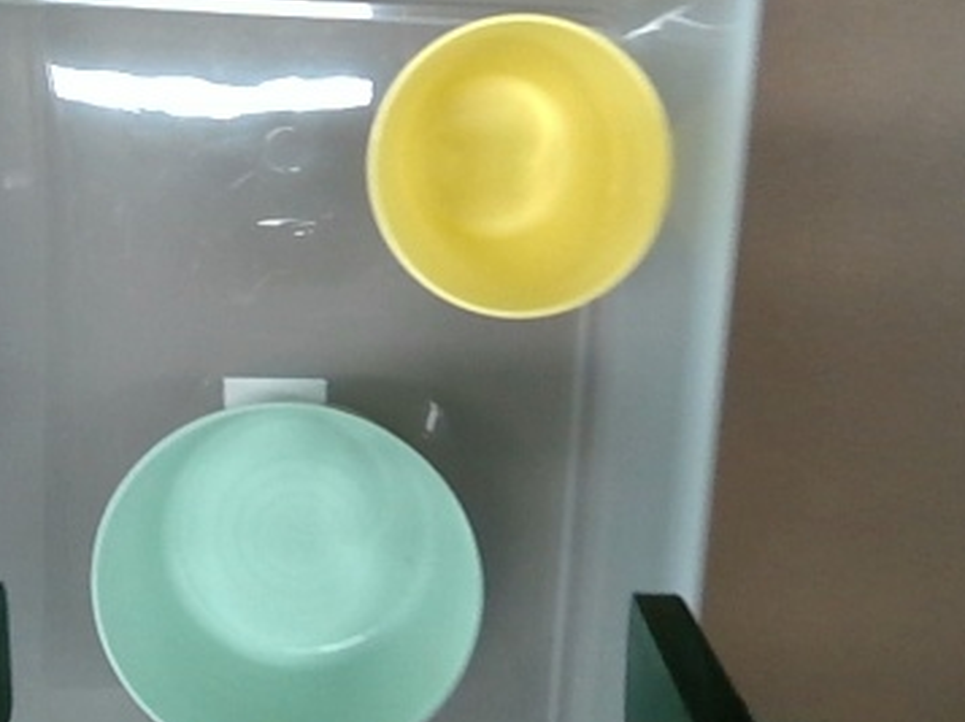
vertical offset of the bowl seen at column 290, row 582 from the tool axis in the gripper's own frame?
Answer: Down by 0.070 m
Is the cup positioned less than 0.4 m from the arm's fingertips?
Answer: Yes
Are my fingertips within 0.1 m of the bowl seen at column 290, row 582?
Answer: No
